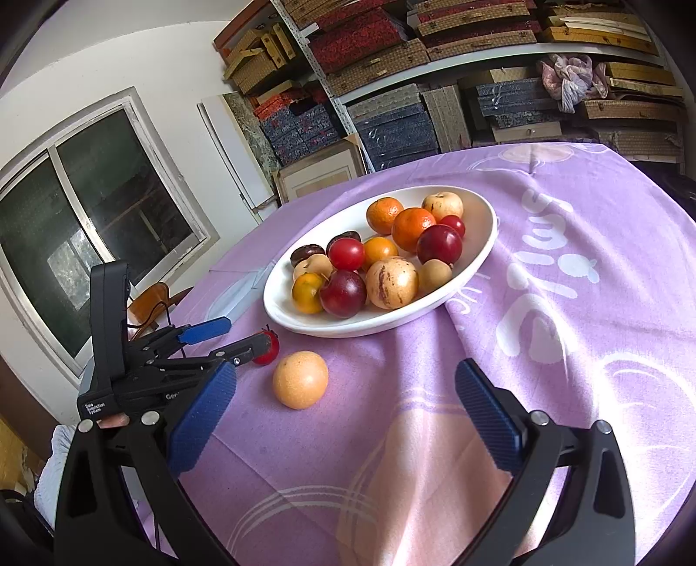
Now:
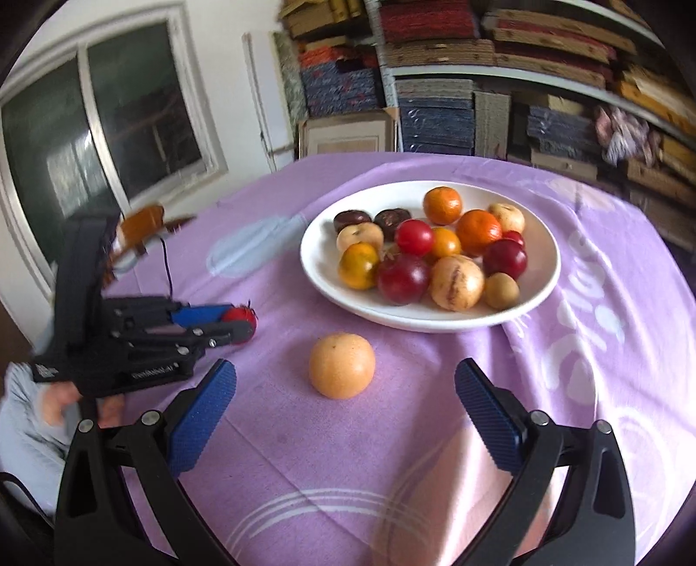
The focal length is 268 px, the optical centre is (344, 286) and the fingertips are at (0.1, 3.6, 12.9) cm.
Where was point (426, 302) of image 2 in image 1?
[370, 308]
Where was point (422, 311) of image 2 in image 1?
[366, 317]
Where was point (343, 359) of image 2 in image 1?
[292, 372]
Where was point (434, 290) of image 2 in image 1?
[369, 295]
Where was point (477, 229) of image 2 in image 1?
[407, 227]
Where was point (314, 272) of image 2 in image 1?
[275, 310]
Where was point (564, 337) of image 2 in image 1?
[517, 300]
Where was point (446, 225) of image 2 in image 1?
[388, 233]
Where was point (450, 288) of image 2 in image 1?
[379, 289]
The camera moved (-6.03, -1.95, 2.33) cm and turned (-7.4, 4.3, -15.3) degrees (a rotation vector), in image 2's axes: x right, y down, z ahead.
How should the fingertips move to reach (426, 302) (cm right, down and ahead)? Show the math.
In image 1: (370, 308)
Lens distortion: small
Corrected for the turn = (370, 308) rotated by (7.4, -4.3, 15.3) degrees = (348, 277)
Shift in x = 348 − 426 = -78 px
Pixels from centre = 348 − 344 = 4 px
Depth = (focal length × move right − pixels from centre × move ahead) / shift = (268 × (-6.03) − 4 × 2.33) / (-78) = (-1616.04 − 9.32) / (-78) = -1625.36 / (-78) = 20.8 cm
Right of the camera ≈ 6.7 cm
Down from the camera ≈ 1.3 cm
From the fingertips = (right, down, depth) − fingertips = (6.7, 1.3, 20.8) − (0.1, 3.6, 12.9) = (6.6, -2.3, 7.9) cm
Would the fingertips close on that exact spot? no
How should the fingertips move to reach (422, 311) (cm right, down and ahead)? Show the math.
In image 1: (366, 317)
Lens distortion: small
Corrected for the turn = (366, 317) rotated by (7.4, -4.3, 15.3) degrees = (342, 285)
Shift in x = 342 − 422 = -80 px
Pixels from centre = 342 − 344 = -2 px
Depth = (focal length × move right − pixels from centre × move ahead) / shift = (268 × (-6.03) − (-2) × 2.33) / (-80) = (-1616.04 − (-4.66)) / (-80) = -1611.38 / (-80) = 20.1 cm
Right of the camera = (x − centre x) × depth / focal length = (422 − 344) × 20.1 / 268 = 5.9 cm
Down from the camera = (y − centre y) × depth / focal length = (311 − 286) × 20.1 / 268 = 1.9 cm
From the fingertips = (right, down, depth) − fingertips = (5.9, 1.9, 20.1) − (0.1, 3.6, 12.9) = (5.8, -1.7, 7.2) cm
Would the fingertips close on that exact spot? no
